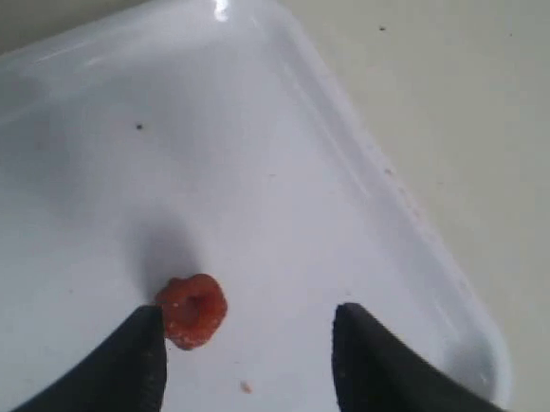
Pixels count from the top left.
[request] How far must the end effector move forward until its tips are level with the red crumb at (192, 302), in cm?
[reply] 2.9 centimeters
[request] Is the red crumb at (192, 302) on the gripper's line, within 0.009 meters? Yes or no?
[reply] No
